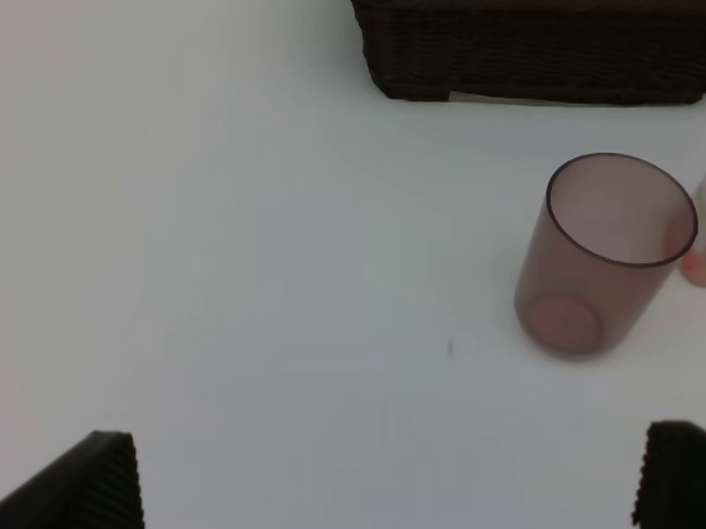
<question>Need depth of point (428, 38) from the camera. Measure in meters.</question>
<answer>Roughly 0.495 meters</answer>
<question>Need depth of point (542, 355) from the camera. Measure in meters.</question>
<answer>Roughly 0.436 meters</answer>
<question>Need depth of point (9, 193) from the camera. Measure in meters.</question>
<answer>Roughly 0.496 meters</answer>
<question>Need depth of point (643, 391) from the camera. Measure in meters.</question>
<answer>Roughly 0.425 meters</answer>
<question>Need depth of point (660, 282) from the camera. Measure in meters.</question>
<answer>Roughly 0.372 meters</answer>
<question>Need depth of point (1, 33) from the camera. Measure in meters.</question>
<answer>Roughly 0.595 meters</answer>
